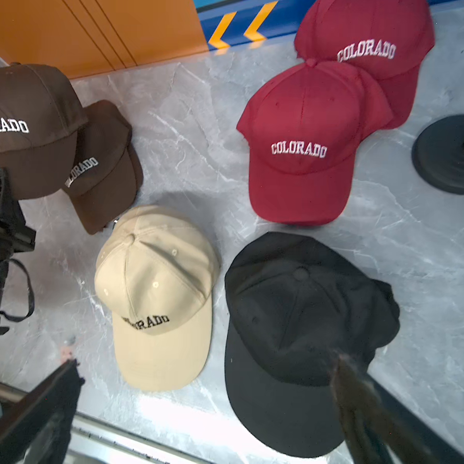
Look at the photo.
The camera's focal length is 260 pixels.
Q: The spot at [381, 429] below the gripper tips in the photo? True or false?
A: True.
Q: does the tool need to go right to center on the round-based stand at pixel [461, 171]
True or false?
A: True.
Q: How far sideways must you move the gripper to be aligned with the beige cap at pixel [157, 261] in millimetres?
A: 69 millimeters to the left.
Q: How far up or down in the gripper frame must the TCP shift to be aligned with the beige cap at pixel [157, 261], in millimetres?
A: 108 millimeters down.
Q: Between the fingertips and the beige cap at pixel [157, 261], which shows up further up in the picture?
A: The beige cap at pixel [157, 261].
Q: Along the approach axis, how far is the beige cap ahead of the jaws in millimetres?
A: 230 millimeters.
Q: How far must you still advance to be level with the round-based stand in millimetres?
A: 289 millimeters.
